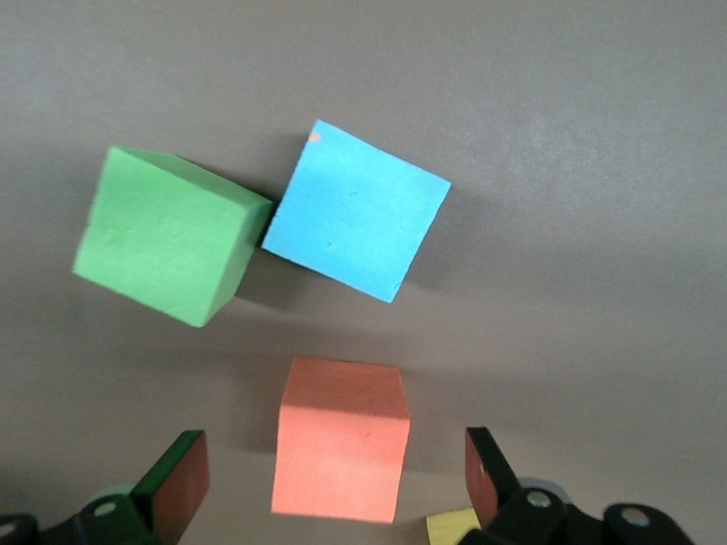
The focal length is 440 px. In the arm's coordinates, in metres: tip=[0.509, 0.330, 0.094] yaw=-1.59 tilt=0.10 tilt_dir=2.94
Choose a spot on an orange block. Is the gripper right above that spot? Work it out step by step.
Orange block: pixel (344, 414)
Going straight down, the gripper lands at: (349, 340)
Gap right in the image ≈ 0.000 m
Gap up in the image ≈ -0.015 m
Image right, in the arm's axes = (cos(yaw), sin(yaw)) = (cos(-1.59), sin(-1.59)) = (-0.019, -1.000)
Image up, in the arm's axes = (-sin(yaw), cos(yaw)) = (1.000, -0.019)
Move = gap right * image right + gap up * image up = 0.000 * (-0.019, -1.000) + (-0.015) * (1.000, -0.019) = (-0.015, 0.000) m
New position = tip + move = (0.509, 0.330) + (-0.015, 0.000) = (0.494, 0.330) m
Length of the move = sqrt((-0.015)^2 + 0.000^2) = 0.015 m
Lined up (within 0.02 m)? 0.015 < 0.02, so yes
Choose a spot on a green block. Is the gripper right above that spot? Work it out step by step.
Green block: pixel (173, 235)
Going straight down, the gripper lands at: (349, 340)
Gap right in the image ≈ -0.071 m
Gap up in the image ≈ 0.071 m
Image right, in the arm's axes = (cos(yaw), sin(yaw)) = (cos(-1.59), sin(-1.59)) = (-0.019, -1.000)
Image up, in the arm's axes = (-sin(yaw), cos(yaw)) = (1.000, -0.019)
Move = gap right * image right + gap up * image up = -0.071 * (-0.019, -1.000) + 0.071 * (1.000, -0.019) = (0.072, 0.070) m
New position = tip + move = (0.509, 0.330) + (0.072, 0.070) = (0.581, 0.400) m
Length of the move = sqrt(0.072^2 + 0.070^2) = 0.100 m
Lined up (within 0.02 m)? 0.100 >= 0.02, so no
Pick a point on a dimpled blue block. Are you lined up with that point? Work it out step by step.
Dimpled blue block: pixel (357, 210)
Going straight down, the gripper lands at: (349, 340)
Gap right in the image ≈ 0.007 m
Gap up in the image ≈ 0.080 m
Image right, in the arm's axes = (cos(yaw), sin(yaw)) = (cos(-1.59), sin(-1.59)) = (-0.019, -1.000)
Image up, in the arm's axes = (-sin(yaw), cos(yaw)) = (1.000, -0.019)
Move = gap right * image right + gap up * image up = 0.007 * (-0.019, -1.000) + 0.080 * (1.000, -0.019) = (0.080, -0.009) m
New position = tip + move = (0.509, 0.330) + (0.080, -0.009) = (0.589, 0.321) m
Length of the move = sqrt(0.080^2 + (-0.009)^2) = 0.081 m
Lined up (within 0.02 m)? 0.081 >= 0.02, so no
